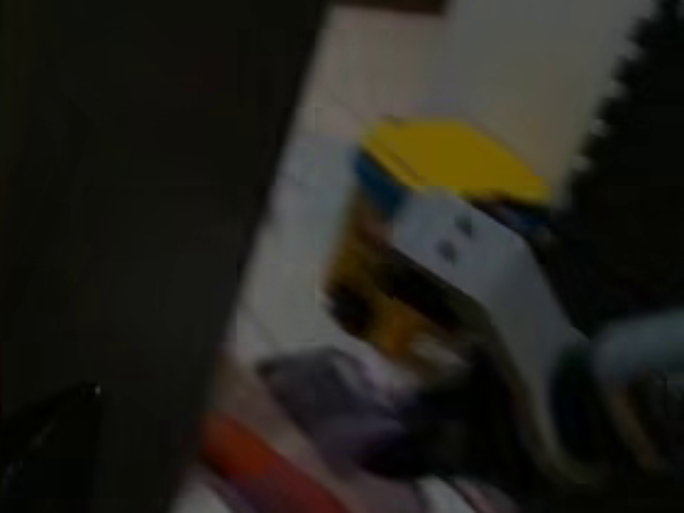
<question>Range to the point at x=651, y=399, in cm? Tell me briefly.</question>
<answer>In this image, the depth of the point at x=651, y=399 is roughly 33.9 centimetres.</answer>
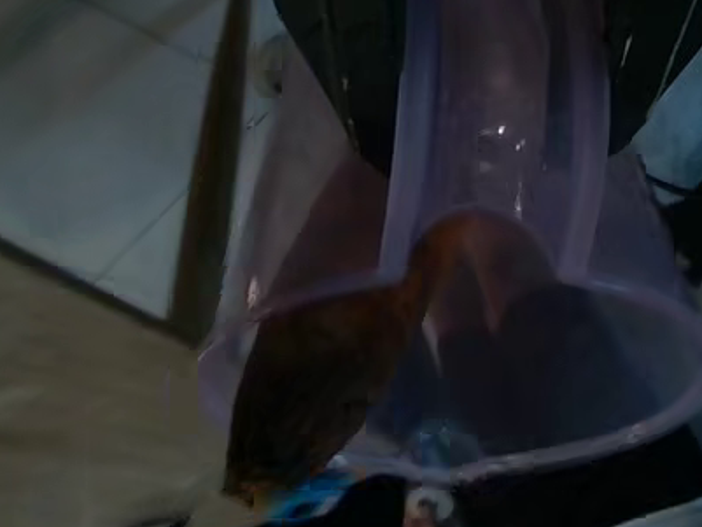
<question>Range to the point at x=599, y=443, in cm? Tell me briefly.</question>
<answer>In this image, the depth of the point at x=599, y=443 is roughly 14.1 centimetres.</answer>
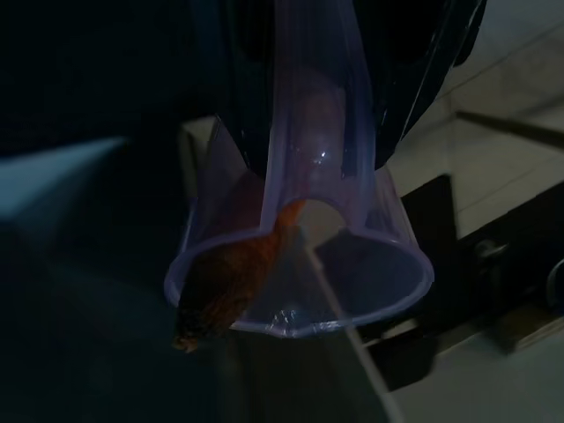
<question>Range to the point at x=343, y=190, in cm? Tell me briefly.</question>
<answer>In this image, the depth of the point at x=343, y=190 is roughly 7.8 centimetres.</answer>
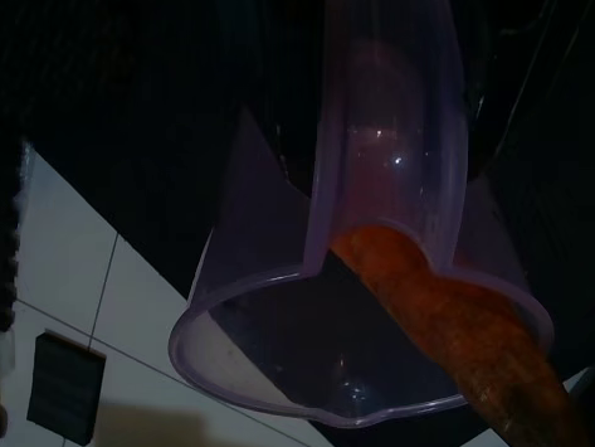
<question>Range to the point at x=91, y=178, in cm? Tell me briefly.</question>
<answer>In this image, the depth of the point at x=91, y=178 is roughly 90.6 centimetres.</answer>
